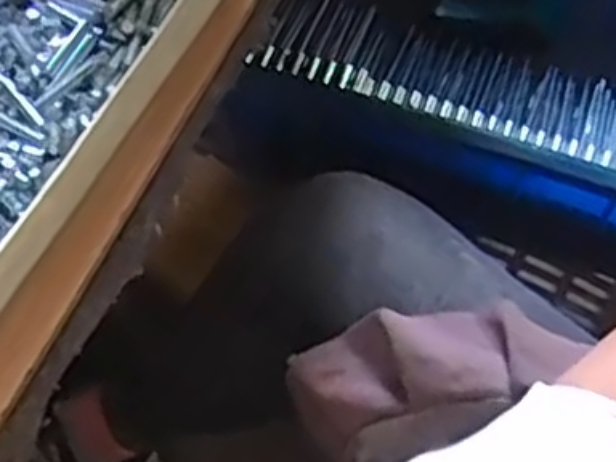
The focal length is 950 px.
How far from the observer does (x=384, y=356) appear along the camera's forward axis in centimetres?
50.6

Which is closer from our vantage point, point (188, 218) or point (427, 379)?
point (427, 379)

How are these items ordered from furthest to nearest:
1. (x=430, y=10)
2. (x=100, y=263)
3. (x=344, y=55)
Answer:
1. (x=430, y=10)
2. (x=344, y=55)
3. (x=100, y=263)

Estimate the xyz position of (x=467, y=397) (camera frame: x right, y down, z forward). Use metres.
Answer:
(0.081, 0.084, 0.482)

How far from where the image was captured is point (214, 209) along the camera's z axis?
829 millimetres

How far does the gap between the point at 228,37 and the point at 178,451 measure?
20.68 inches

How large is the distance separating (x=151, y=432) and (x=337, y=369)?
0.38 metres

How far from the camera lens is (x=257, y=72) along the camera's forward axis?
689 mm

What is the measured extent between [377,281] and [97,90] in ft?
0.72

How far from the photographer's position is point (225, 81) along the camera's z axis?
0.43 metres

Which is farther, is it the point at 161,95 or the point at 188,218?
the point at 188,218

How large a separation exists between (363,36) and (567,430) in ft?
1.77

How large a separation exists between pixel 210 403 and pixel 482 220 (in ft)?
0.98

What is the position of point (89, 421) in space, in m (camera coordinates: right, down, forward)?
(-0.193, 0.167, 0.835)

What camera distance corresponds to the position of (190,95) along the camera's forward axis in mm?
403

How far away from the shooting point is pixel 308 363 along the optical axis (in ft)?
1.74

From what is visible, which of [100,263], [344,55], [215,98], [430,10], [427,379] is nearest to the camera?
[100,263]

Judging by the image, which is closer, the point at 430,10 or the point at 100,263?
the point at 100,263

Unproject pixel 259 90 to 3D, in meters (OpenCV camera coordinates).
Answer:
(-0.036, -0.105, 0.705)

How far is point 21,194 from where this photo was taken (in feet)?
1.08

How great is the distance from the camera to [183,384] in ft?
2.83

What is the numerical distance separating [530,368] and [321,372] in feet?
0.38

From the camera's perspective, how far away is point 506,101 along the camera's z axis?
794 millimetres
